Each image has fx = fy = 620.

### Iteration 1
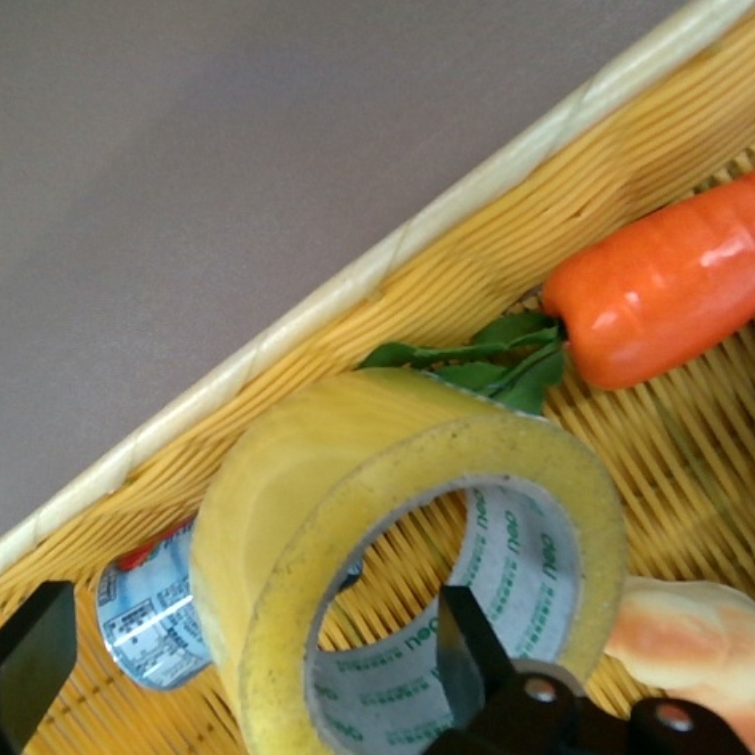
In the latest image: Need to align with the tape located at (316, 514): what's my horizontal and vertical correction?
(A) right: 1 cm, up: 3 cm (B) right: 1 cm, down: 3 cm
(A)


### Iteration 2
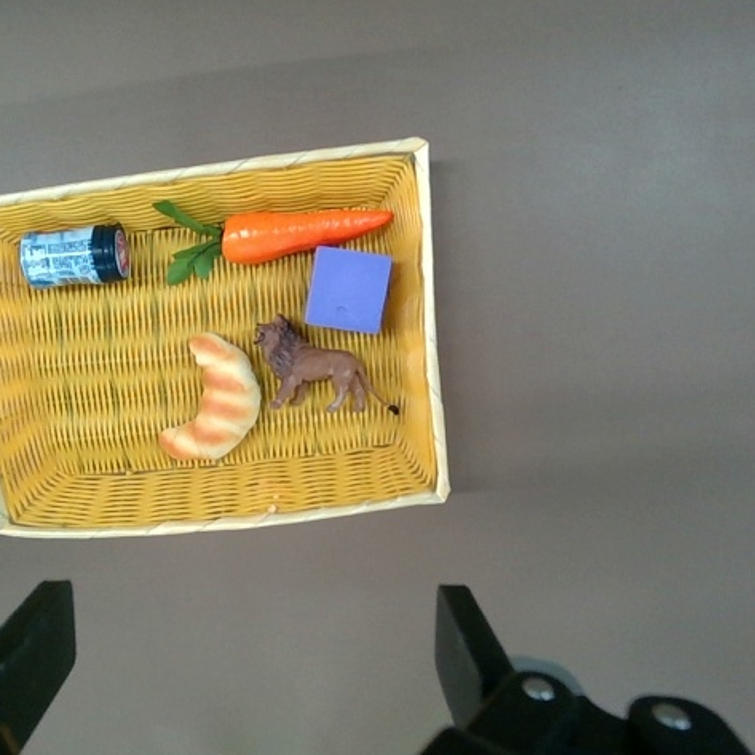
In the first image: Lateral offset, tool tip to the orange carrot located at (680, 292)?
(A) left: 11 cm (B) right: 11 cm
(B)

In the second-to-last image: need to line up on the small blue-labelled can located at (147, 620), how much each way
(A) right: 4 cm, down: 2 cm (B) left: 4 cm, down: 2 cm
(B)

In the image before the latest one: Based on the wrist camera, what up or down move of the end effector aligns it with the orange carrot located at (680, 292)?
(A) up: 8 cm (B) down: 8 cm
(A)

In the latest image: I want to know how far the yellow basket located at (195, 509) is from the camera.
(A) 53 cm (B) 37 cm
(A)

